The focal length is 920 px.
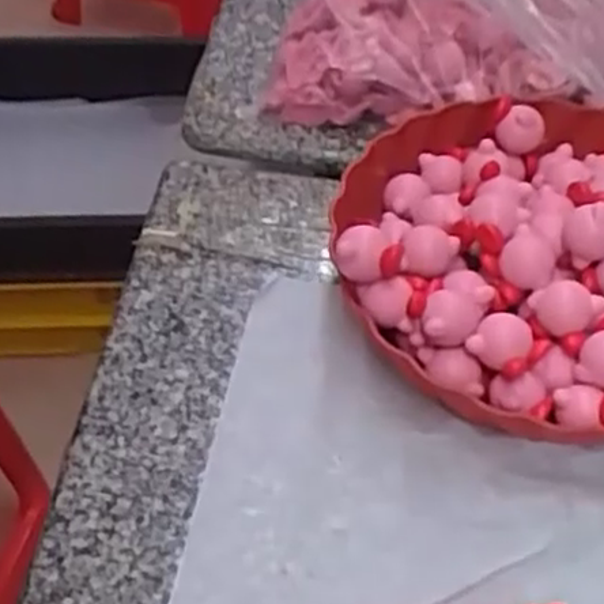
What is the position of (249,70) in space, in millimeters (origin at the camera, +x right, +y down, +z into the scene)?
(-38, -168, 664)

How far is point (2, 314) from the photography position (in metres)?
1.34

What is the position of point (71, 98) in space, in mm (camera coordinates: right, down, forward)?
(-385, -339, 1527)

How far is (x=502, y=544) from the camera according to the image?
435 mm

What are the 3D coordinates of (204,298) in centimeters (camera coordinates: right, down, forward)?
(-5.7, -0.2, 53.5)

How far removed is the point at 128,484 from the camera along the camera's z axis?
0.45 m

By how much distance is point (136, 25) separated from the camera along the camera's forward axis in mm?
2011

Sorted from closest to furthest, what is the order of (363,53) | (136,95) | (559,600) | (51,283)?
(559,600) < (363,53) < (51,283) < (136,95)

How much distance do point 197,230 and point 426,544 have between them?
0.792 feet

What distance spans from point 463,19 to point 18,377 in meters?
1.07

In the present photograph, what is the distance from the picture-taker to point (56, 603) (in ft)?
1.36

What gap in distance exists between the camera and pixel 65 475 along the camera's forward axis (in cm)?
45.7

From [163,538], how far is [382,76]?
33.6cm

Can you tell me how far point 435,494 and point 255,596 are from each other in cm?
10.3

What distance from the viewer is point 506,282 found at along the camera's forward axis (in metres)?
0.50

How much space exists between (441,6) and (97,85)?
1.01m

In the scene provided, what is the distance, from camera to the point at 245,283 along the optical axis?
54.2 centimetres

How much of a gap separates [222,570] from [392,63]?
1.146ft

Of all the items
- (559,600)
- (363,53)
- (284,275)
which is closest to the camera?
(559,600)

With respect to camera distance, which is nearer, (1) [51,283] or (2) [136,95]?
(1) [51,283]

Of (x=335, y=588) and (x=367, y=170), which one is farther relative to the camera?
(x=367, y=170)

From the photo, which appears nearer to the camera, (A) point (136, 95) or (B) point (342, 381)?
(B) point (342, 381)

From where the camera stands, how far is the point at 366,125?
62.1 cm
